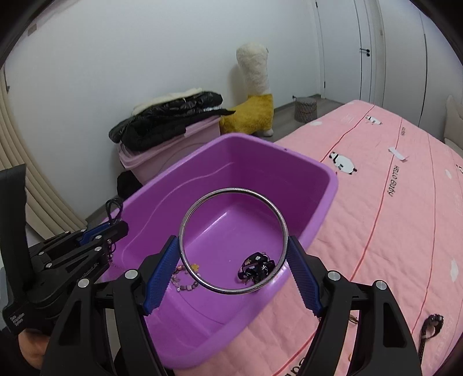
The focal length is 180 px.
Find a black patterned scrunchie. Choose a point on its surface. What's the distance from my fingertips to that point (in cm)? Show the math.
Where the fingertips would meet: pixel (233, 246), depth ≈ 12.9 cm
Black patterned scrunchie: pixel (255, 267), depth ≈ 32.1 cm
Forward = object depth - fingertip depth = 32.1 - 12.9 = 19.2 cm
Right of the fingertips ≈ 4.4 cm
Down from the fingertips ≈ 9.7 cm
Distance = √(forward² + right² + down²) = √(19.2² + 4.4² + 9.7²) = 22.0 cm
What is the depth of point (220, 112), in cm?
105.7
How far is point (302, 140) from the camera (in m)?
0.639
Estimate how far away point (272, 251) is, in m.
0.366
